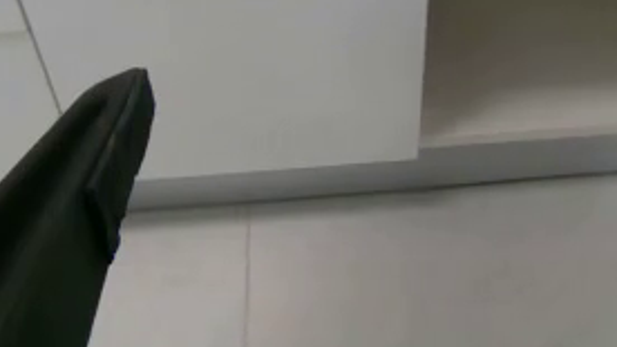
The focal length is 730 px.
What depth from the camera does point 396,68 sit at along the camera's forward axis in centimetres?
76.9

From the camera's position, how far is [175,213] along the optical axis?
960mm

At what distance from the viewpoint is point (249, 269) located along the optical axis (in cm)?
89.6

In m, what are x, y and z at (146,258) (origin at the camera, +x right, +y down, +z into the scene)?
(-0.192, 0.102, 0.916)

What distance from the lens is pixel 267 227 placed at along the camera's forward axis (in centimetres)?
93.7

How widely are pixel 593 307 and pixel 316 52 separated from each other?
0.432m

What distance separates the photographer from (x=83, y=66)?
0.747 meters

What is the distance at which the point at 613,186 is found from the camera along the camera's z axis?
37.41 inches

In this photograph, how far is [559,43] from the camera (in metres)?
0.947

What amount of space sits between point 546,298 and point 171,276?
1.449ft

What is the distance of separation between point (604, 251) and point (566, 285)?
0.076 meters

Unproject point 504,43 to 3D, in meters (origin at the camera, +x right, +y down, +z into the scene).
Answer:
(0.261, -0.172, 0.952)

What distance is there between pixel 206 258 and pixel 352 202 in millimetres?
194

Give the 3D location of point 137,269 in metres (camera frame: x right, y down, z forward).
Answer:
(-0.200, 0.114, 0.907)

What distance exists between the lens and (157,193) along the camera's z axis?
942 millimetres

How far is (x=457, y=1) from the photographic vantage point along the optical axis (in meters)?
1.010

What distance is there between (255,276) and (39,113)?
0.301 metres

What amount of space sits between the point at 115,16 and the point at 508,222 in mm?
528
